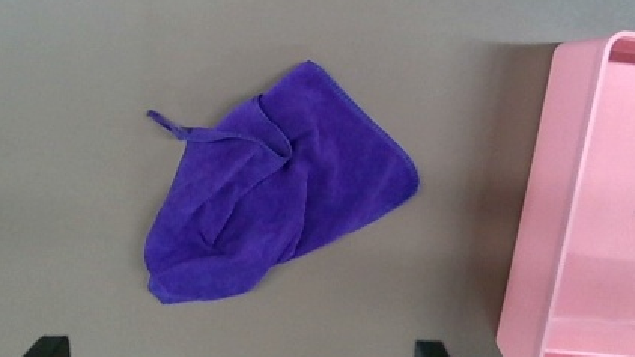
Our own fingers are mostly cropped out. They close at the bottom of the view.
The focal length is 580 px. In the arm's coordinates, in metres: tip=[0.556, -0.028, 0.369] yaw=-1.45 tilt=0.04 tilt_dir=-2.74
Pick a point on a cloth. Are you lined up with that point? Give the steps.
Cloth: pixel (294, 170)
Where the gripper would land: (265, 146)
Offset right in the image ≈ 0.025 m
Offset up in the image ≈ -0.024 m
Image right, in the arm's axes = (cos(yaw), sin(yaw)) = (cos(-1.45), sin(-1.45)) = (0.121, -0.993)
Image up, in the arm's axes = (-sin(yaw), cos(yaw)) = (0.993, 0.121)
Move = offset right × image right + offset up × image up = 0.025 × (0.121, -0.993) + (-0.024) × (0.993, 0.121) = (-0.021, -0.028) m
Target = tip + move = (0.556, -0.028) + (-0.021, -0.028) = (0.535, -0.056) m
Length of the move = √((-0.021)² + (-0.028)²) = 0.035 m
Lined up (within 0.02 m)? 0.035 ≥ 0.02, so no
